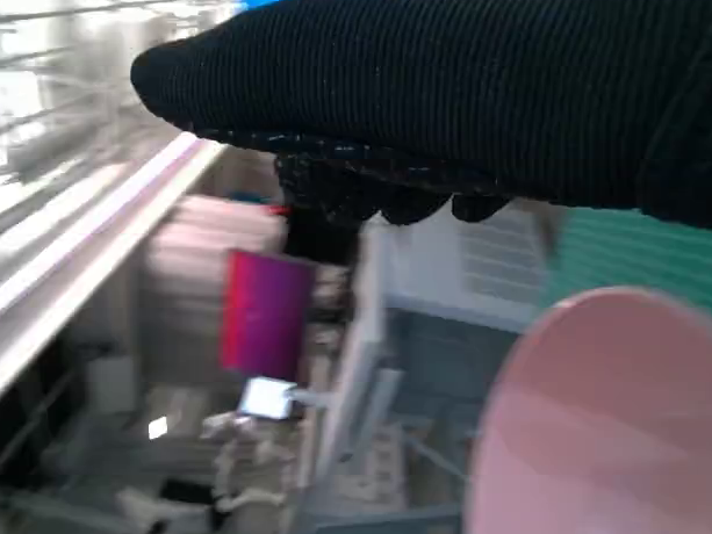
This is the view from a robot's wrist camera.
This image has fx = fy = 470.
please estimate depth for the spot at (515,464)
About 0.228 metres.
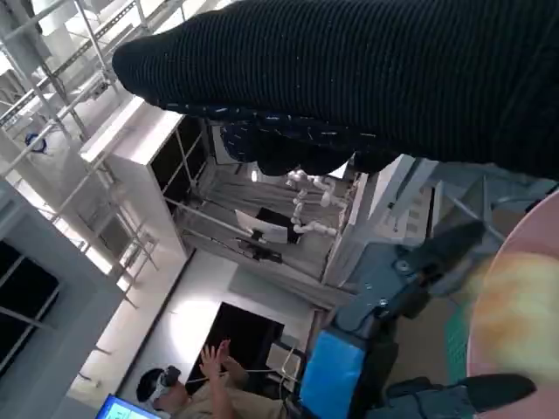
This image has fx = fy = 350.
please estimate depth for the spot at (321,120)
About 0.075 metres.
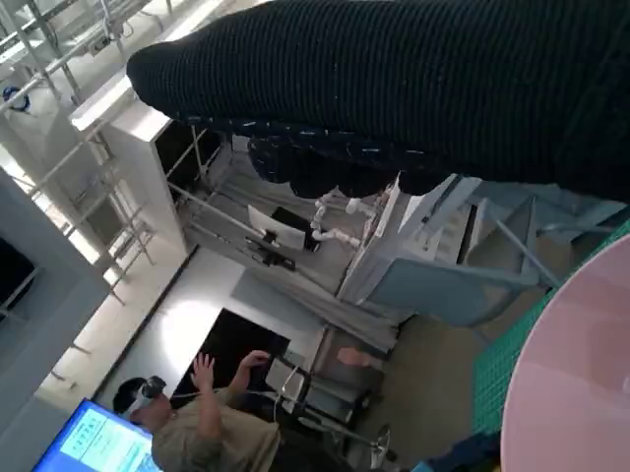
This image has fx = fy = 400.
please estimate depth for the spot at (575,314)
About 0.266 metres.
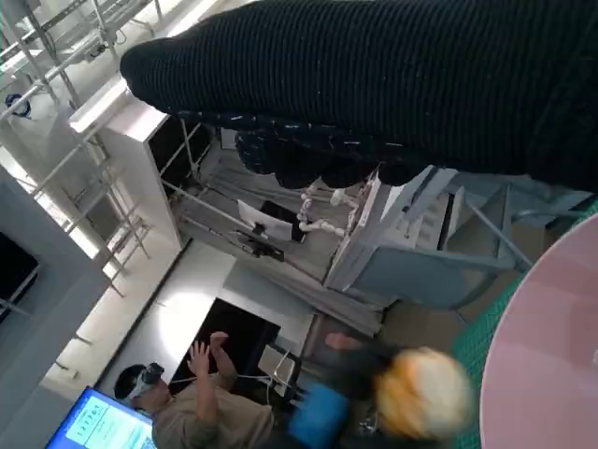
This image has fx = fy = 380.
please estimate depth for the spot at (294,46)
About 0.076 metres.
